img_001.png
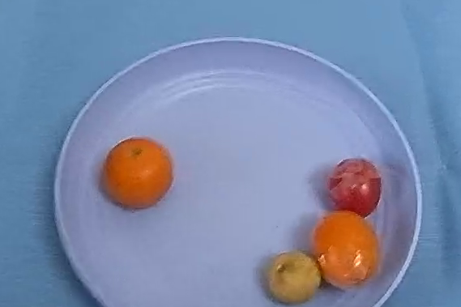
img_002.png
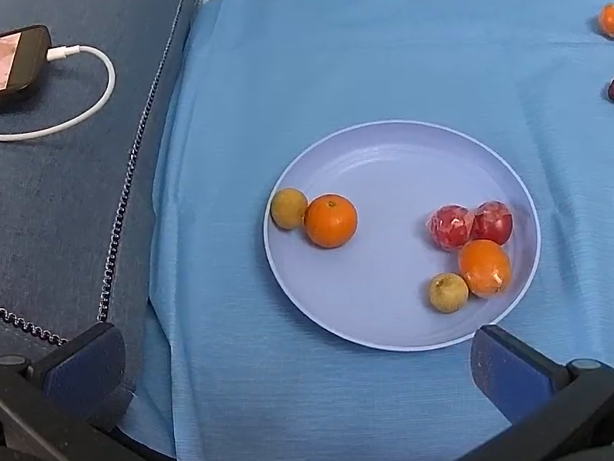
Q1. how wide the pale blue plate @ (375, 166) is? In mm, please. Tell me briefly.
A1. 199 mm, roughly.

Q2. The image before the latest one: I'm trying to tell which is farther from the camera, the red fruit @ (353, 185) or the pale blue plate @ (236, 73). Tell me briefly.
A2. the pale blue plate

